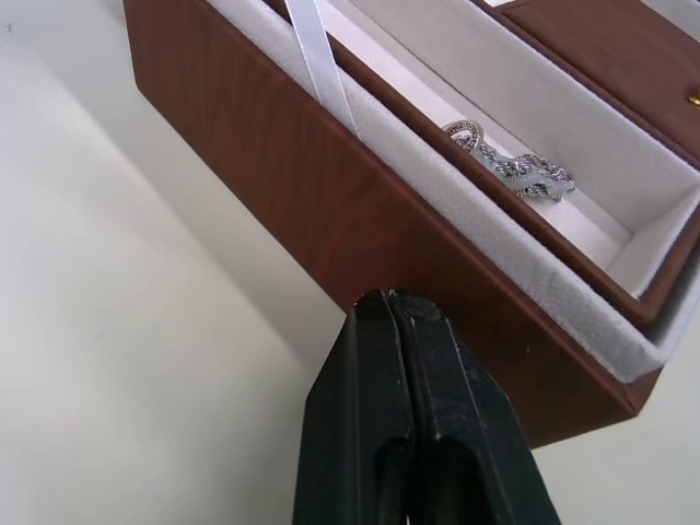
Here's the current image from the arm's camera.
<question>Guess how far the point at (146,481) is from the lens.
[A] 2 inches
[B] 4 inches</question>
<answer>[B] 4 inches</answer>
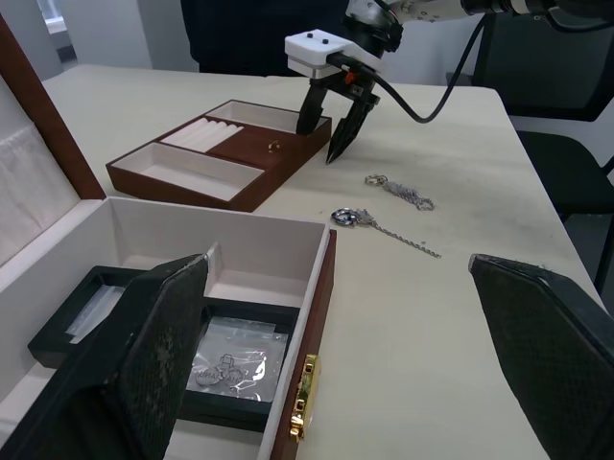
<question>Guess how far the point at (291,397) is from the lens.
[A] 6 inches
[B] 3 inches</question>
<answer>[A] 6 inches</answer>
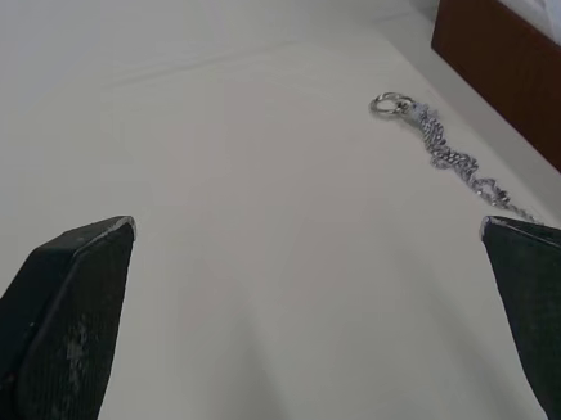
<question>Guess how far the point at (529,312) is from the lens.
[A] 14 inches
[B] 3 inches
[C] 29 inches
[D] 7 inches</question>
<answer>[B] 3 inches</answer>
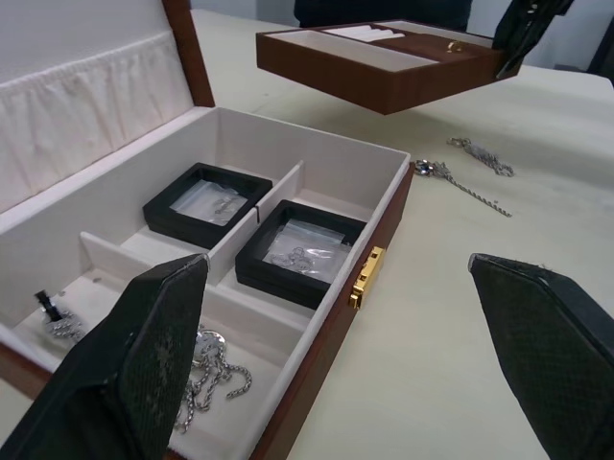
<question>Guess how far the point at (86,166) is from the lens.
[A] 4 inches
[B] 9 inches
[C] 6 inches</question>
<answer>[B] 9 inches</answer>
